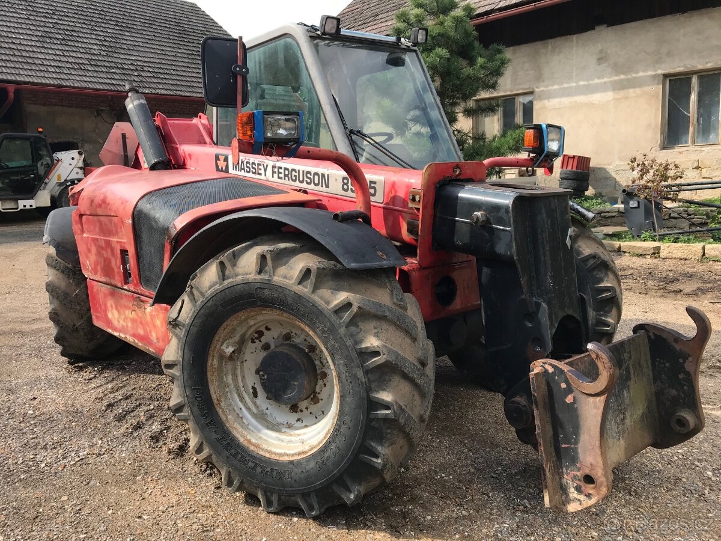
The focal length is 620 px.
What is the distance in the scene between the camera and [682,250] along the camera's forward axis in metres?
8.55

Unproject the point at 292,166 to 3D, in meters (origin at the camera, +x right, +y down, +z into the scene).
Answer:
(-0.38, -0.58, 3.49)

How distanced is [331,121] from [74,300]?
100 inches

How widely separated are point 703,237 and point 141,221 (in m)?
8.61

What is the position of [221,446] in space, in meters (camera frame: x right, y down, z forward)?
(-0.63, 0.79, 2.81)

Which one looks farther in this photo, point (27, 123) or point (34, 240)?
point (27, 123)

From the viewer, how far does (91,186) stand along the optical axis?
4.15 m

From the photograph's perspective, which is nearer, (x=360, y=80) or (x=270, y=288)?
(x=270, y=288)

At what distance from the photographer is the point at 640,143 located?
11078 mm

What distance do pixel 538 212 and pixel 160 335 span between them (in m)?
2.22

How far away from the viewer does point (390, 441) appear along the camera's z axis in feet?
7.97

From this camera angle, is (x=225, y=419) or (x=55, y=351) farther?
(x=55, y=351)

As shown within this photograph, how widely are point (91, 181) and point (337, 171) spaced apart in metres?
1.98

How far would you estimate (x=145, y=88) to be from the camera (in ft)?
59.2

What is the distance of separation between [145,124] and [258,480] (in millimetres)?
2692

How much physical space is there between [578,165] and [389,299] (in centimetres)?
166

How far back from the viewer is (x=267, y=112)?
2.54 metres

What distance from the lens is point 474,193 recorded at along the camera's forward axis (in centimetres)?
291

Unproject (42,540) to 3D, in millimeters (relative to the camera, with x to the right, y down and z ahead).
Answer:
(-1314, 1117, 2578)

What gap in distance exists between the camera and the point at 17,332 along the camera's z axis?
5875 millimetres

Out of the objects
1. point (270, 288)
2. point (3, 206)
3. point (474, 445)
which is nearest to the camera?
point (270, 288)

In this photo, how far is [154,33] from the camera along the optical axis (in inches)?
803

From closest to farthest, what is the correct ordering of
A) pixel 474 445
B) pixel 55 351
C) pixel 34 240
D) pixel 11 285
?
pixel 474 445, pixel 55 351, pixel 11 285, pixel 34 240
